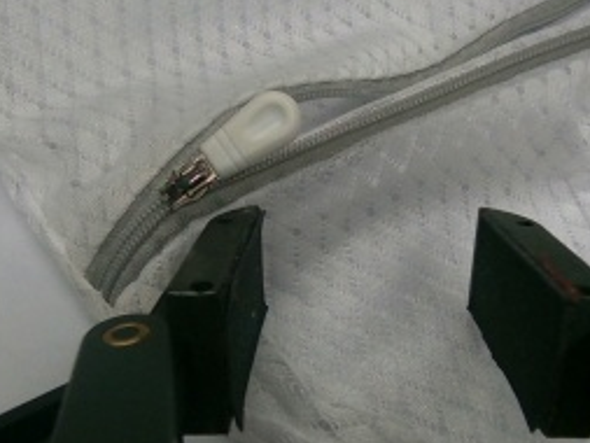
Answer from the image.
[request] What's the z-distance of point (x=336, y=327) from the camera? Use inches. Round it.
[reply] The camera is separated from point (x=336, y=327) by 4 in.
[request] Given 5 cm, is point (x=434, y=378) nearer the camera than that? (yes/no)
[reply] no
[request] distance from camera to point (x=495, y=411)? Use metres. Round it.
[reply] The camera is separated from point (x=495, y=411) by 0.10 m.
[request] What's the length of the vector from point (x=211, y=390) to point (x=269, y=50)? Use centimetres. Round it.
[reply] The 3D distance between point (x=211, y=390) and point (x=269, y=50) comes to 10 cm.
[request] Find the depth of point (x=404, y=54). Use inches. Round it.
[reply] The camera is separated from point (x=404, y=54) by 6 in.
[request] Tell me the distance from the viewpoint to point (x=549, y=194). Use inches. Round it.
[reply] In this image, the depth of point (x=549, y=194) is roughly 5 in.
